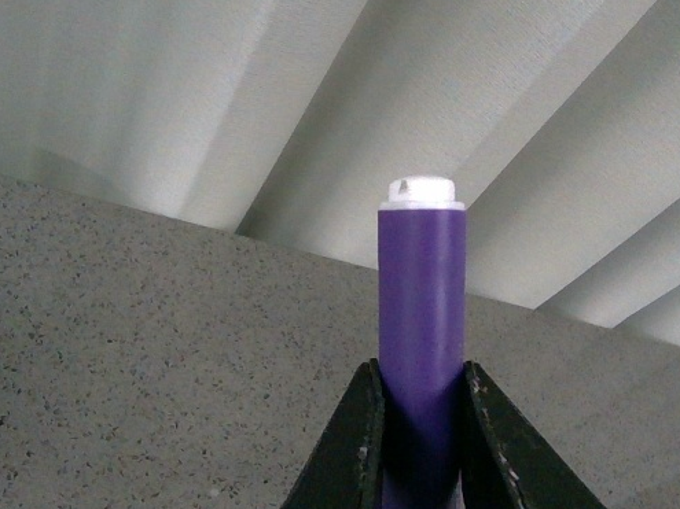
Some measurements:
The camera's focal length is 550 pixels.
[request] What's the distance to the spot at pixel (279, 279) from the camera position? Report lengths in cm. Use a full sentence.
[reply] From where the picture was taken, the spot at pixel (279, 279) is about 38.4 centimeters away.
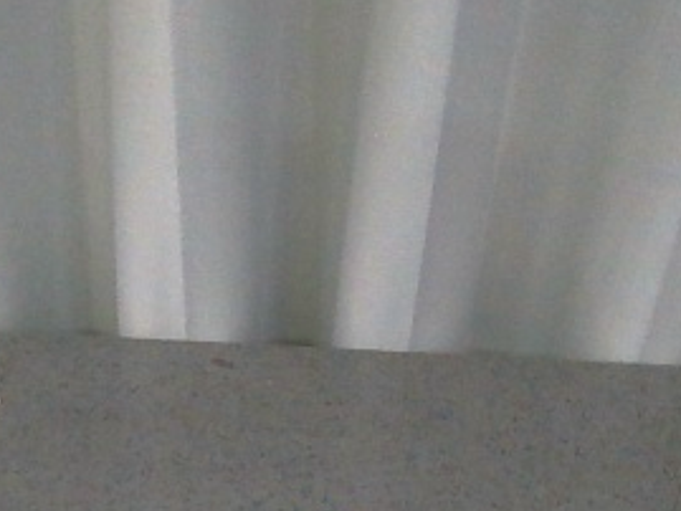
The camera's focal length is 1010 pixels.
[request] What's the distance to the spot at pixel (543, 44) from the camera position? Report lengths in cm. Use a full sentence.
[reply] From where the picture was taken, the spot at pixel (543, 44) is about 63.1 centimeters away.
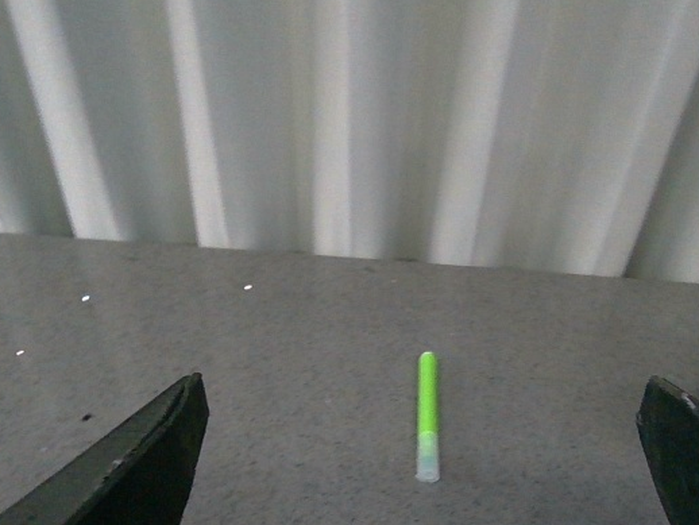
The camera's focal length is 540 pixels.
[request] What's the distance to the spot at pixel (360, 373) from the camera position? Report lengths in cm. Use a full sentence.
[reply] From where the picture was taken, the spot at pixel (360, 373) is about 49.1 centimeters away.
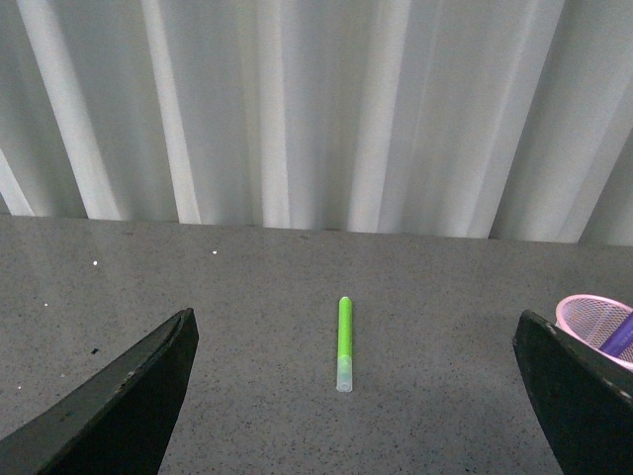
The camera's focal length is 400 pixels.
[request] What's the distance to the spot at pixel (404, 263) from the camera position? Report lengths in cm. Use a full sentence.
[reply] From where the picture was taken, the spot at pixel (404, 263) is about 60.2 centimeters away.
